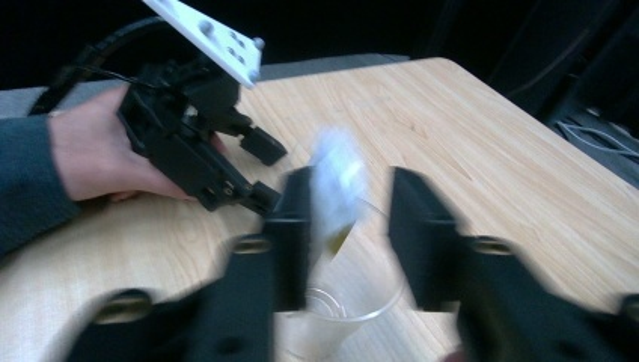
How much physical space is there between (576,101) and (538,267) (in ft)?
5.296

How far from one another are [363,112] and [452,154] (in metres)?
0.117

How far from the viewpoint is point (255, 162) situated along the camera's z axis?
0.321m

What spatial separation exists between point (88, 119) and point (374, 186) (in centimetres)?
23.8

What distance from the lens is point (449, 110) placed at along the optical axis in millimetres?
444

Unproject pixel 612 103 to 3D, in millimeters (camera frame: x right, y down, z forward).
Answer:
(1575, -415, 1745)

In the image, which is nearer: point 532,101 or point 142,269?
point 142,269

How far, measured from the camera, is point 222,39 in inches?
7.51

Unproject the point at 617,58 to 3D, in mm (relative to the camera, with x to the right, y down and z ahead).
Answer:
(1199, -493, 1310)

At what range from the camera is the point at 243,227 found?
0.265 metres

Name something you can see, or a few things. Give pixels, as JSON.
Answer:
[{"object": "small pale packet", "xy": [336, 181]}, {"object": "clear plastic cup", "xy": [332, 317]}]

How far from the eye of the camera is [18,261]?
0.710 ft

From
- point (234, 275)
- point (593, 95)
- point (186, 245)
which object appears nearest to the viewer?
point (234, 275)

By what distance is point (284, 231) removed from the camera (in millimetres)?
75

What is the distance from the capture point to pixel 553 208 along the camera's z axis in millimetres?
341

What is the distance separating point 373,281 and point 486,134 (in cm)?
27.5

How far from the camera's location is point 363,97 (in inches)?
17.12

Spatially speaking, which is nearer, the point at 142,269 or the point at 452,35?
the point at 142,269
